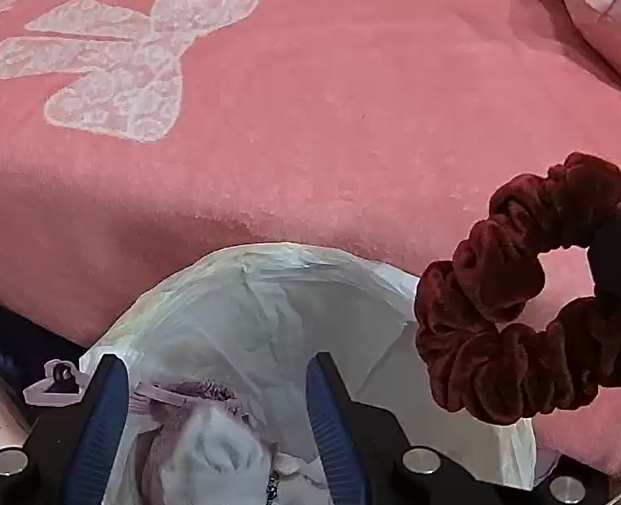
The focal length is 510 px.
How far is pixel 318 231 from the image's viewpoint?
1.009 ft

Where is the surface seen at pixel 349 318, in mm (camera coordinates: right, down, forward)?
(27, 44, 338)

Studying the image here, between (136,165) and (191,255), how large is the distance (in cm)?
7.0

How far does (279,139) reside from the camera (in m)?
0.343

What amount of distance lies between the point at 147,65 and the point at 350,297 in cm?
24.6

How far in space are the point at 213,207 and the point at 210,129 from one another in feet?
0.215

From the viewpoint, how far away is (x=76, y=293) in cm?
38.6

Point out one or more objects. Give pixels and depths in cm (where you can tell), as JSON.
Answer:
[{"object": "pink blanket", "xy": [290, 93], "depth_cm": 37.7}, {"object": "pale blue sock", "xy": [216, 478]}, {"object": "open white bag", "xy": [372, 291], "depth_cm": 31.4}]

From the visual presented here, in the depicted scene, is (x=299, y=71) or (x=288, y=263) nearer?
(x=288, y=263)

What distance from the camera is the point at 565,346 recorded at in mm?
125

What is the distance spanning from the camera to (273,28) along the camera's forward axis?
44.1 cm

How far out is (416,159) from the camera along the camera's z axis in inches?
13.80

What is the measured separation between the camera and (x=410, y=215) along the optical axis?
0.316 meters

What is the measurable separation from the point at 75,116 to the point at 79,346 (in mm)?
232

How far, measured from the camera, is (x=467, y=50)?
0.458 metres

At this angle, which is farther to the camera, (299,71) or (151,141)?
(299,71)

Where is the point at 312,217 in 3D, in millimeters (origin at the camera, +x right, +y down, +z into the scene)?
(1, -21, 307)

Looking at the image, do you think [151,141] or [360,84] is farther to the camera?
[360,84]
